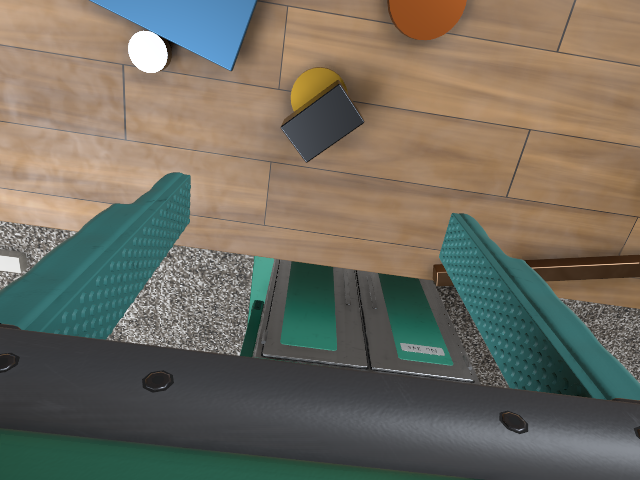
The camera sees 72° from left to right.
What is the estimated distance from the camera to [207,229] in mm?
610

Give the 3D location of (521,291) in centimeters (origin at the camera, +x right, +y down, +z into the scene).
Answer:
(6.5, 1.7, 14.2)

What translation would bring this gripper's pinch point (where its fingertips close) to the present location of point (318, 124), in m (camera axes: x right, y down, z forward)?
(-0.002, -0.116, 0.276)

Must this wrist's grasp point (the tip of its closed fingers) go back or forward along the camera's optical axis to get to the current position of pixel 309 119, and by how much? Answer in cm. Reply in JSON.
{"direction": "forward", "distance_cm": 27.3}

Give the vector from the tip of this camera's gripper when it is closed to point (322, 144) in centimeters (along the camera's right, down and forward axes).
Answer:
(0.3, -9.6, 28.5)

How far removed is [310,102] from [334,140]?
5.1 cm

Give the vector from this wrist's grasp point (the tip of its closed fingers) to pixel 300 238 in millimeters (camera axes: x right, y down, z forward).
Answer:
(-27, 9, 406)

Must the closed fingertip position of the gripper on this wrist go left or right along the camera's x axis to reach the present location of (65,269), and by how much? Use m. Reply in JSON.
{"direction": "left", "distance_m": 0.065}

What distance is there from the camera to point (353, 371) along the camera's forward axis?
7.9 cm

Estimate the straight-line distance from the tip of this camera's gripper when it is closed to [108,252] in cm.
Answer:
10.3

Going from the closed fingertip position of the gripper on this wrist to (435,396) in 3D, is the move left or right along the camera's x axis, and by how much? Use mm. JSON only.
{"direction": "right", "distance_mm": 20}

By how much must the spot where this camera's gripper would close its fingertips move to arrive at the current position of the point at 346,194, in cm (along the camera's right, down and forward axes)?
(3.5, -5.0, 37.9)

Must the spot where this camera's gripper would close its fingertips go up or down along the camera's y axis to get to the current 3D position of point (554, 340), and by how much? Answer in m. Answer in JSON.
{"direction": "down", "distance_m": 0.038}

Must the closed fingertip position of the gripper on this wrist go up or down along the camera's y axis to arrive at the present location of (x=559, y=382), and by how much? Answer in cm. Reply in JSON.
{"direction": "down", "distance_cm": 4.6}

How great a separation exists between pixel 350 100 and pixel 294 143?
0.077 meters

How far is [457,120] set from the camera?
545mm

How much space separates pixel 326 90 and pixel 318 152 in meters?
0.068

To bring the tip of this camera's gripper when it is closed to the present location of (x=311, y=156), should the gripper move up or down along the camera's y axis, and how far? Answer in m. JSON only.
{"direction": "up", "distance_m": 0.084}

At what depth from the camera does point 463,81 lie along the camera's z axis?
1.725 feet

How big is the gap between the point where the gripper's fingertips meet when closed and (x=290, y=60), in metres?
0.370
